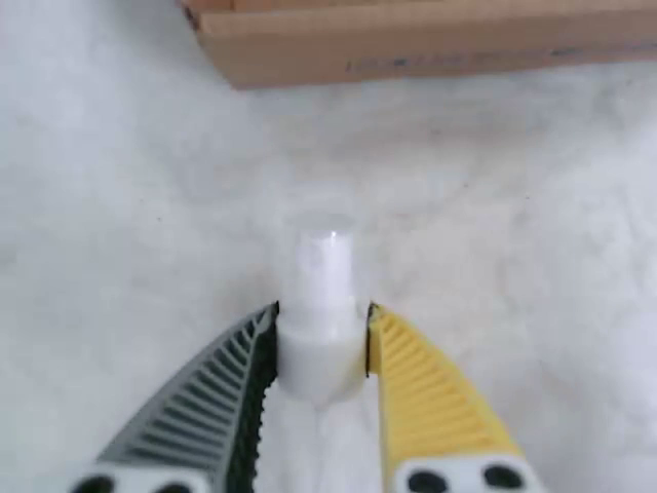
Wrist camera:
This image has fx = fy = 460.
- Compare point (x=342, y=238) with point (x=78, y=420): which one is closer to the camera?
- Point (x=342, y=238)
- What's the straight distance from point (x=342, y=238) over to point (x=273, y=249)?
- 51 mm
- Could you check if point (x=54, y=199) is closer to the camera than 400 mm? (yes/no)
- Yes
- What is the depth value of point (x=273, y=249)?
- 157 mm
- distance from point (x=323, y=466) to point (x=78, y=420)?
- 86 mm
